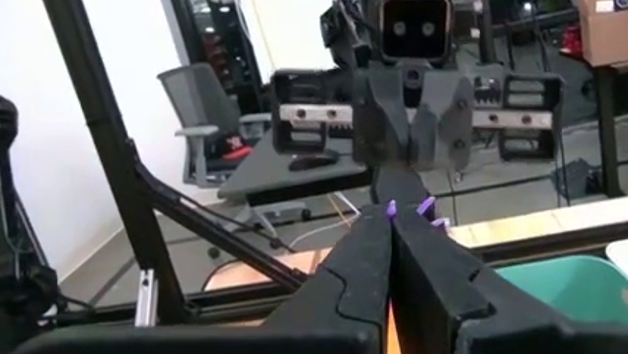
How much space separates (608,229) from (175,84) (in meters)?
2.60

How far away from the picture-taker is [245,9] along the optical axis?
3.15m

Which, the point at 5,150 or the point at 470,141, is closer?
the point at 470,141

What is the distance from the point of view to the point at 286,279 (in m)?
0.69

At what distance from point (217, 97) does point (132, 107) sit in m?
0.68

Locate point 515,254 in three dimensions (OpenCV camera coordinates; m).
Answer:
(0.295, 0.113, 0.684)

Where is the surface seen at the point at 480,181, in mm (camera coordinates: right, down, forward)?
(1051, 27, 2943)

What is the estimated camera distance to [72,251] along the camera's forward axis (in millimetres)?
3126

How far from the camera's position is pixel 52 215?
9.699ft

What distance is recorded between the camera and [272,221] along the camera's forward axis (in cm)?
315.1

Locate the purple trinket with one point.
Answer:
[427,206]

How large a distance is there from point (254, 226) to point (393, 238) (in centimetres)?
303.0

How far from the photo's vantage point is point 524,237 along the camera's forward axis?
2.362 ft

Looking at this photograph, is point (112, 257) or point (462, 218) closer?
point (462, 218)

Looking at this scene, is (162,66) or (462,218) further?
(162,66)

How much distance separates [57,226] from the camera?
3.01 meters

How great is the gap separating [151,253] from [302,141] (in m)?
0.46

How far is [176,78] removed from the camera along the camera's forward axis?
2.86 metres
